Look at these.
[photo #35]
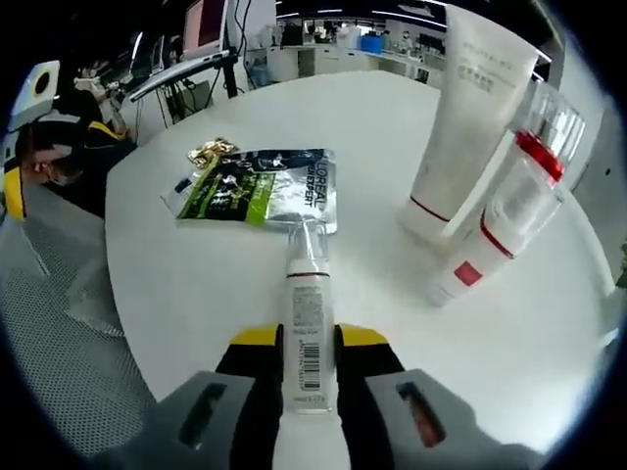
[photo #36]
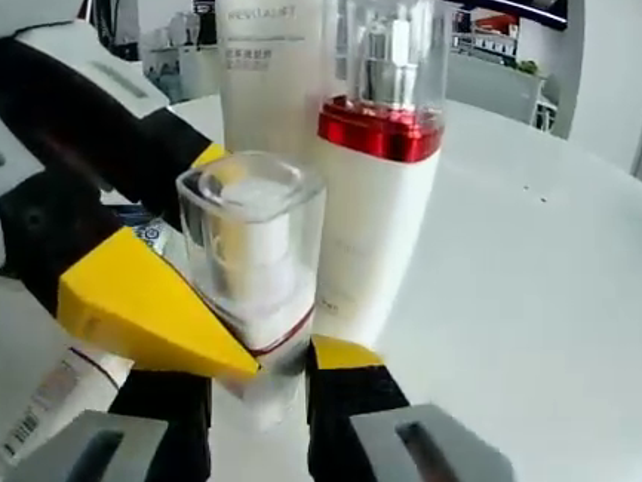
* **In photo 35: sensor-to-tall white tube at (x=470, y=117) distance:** 79mm.
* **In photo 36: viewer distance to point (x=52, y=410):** 81mm.
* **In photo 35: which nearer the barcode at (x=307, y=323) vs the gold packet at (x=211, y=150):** The barcode.
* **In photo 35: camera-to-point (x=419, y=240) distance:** 166mm.
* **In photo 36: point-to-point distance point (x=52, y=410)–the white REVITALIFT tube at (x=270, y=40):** 179mm.
